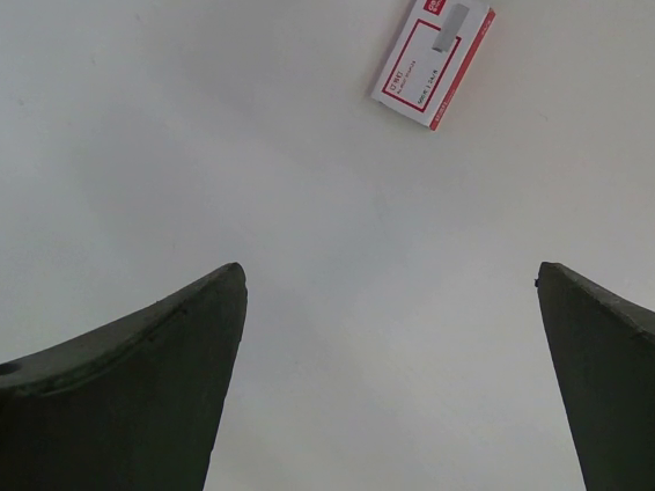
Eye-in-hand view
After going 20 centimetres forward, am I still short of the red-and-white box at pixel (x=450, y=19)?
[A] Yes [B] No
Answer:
[B] No
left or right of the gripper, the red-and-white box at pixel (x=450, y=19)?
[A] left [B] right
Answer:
[B] right
